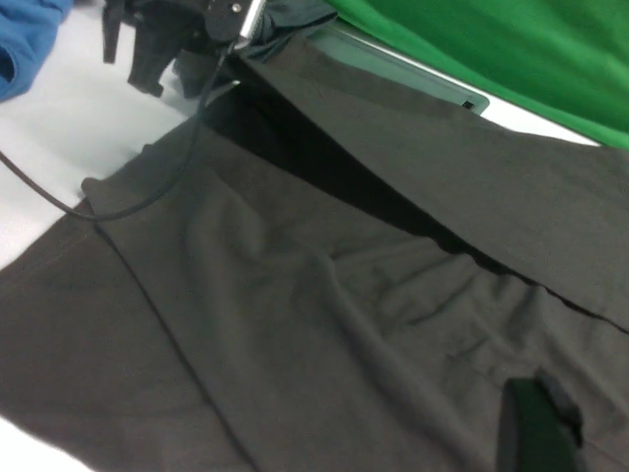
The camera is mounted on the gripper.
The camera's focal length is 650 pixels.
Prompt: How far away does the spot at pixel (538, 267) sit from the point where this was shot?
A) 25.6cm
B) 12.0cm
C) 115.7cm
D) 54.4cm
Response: D

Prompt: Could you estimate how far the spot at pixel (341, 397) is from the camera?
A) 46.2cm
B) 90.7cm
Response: A

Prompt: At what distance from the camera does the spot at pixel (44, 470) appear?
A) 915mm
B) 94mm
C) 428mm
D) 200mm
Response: C

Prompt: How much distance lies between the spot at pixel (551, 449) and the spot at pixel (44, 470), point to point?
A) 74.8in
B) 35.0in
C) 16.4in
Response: C

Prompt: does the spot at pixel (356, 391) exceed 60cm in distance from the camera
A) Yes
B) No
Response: B

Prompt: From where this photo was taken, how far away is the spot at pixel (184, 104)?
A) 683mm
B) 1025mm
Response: A

